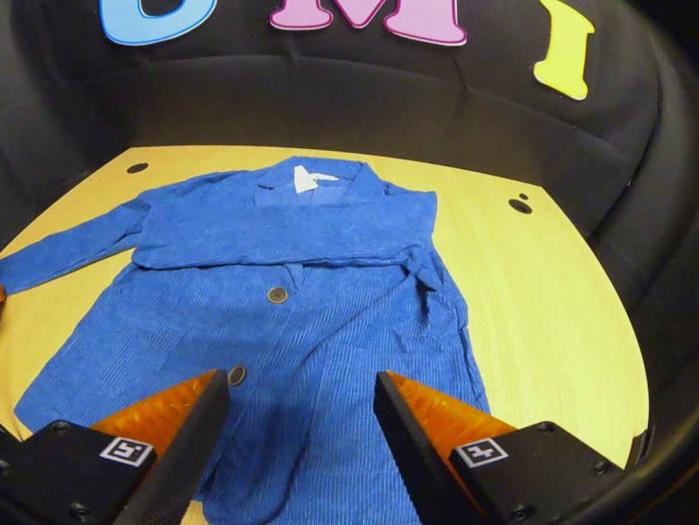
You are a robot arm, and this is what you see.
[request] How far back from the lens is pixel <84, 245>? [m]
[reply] 0.333 m.
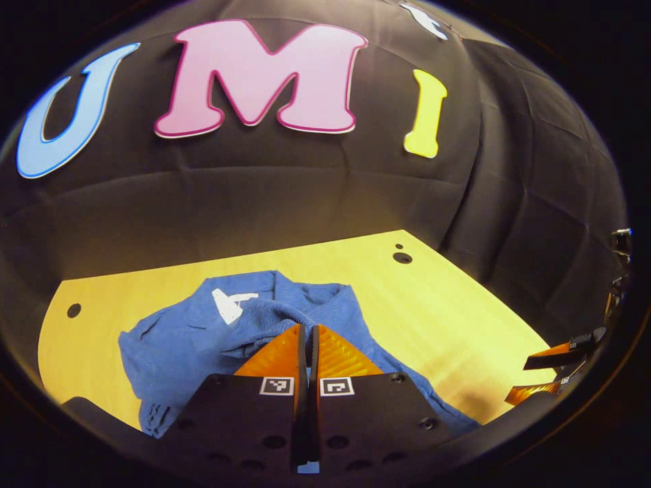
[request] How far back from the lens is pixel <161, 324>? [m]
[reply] 0.276 m.
